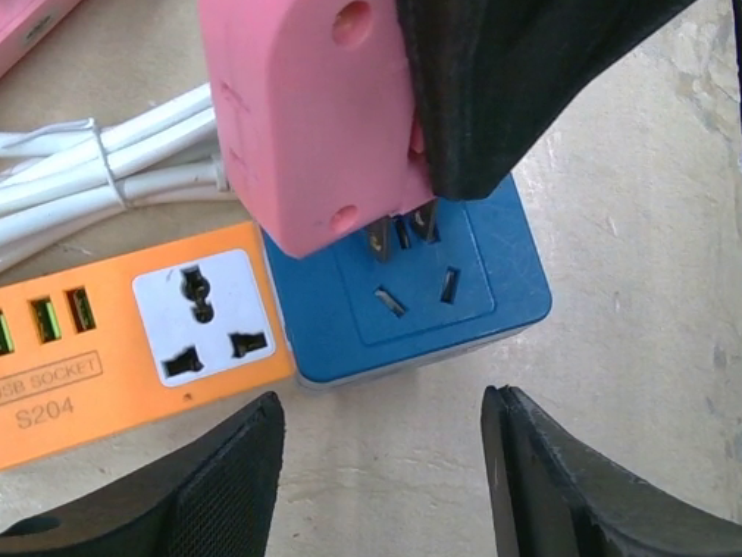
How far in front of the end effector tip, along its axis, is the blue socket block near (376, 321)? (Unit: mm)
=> 5 mm.
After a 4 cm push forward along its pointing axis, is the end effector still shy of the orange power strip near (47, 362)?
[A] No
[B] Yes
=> [A]
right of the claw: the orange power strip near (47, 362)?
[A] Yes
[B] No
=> [B]
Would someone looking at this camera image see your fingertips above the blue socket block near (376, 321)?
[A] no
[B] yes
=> [A]
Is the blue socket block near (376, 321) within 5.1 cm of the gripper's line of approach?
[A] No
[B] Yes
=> [B]
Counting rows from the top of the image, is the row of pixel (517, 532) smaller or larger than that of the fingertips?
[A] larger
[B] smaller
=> [A]
